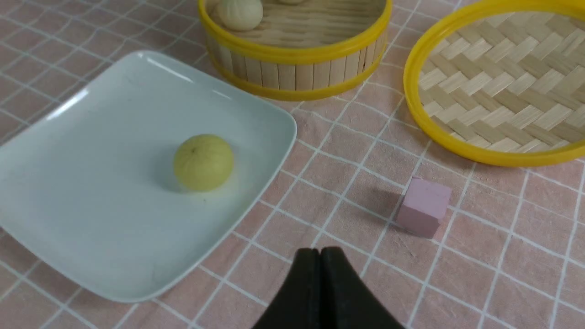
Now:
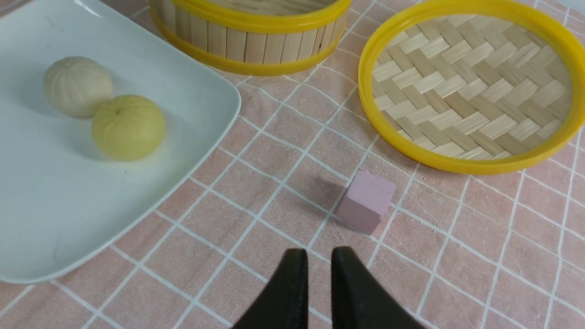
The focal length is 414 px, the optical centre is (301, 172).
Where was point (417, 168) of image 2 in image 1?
[473, 168]
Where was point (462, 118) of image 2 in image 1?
[515, 113]
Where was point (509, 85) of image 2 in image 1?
[560, 75]
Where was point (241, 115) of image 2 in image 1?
[298, 138]
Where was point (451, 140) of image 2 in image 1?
[505, 136]
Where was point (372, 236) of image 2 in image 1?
[433, 240]
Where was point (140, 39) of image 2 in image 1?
[205, 83]
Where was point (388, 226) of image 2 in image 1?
[448, 229]
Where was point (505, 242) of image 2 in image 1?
[571, 234]
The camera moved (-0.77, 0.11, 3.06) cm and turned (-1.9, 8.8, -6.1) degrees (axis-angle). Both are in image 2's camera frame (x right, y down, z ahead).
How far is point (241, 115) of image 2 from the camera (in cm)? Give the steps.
Same point in image 1: (298, 138)
Lens distortion: small
Without the rotation = (298, 138) rotated by (1.9, -8.8, 6.1) degrees = (238, 120)
Parallax in y = 120 − 115 = 5 px, too small to triangulate
Estimated depth ≈ 39.3 cm
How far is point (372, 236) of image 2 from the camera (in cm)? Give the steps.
Same point in image 1: (433, 240)
Lens distortion: small
Without the rotation = (433, 240) rotated by (1.9, -8.8, 6.1) degrees = (358, 234)
Parallax in x = 358 − 372 = -14 px
Pixels from centre = 358 − 301 = 57 px
Depth = (focal length × move right − pixels from centre × move ahead) / parallax = (414 × (-0.77) − 57 × 3.06) / (-14) = (-318.78 − 174.42) / (-14) = -493.2 / (-14) = 35.2 cm
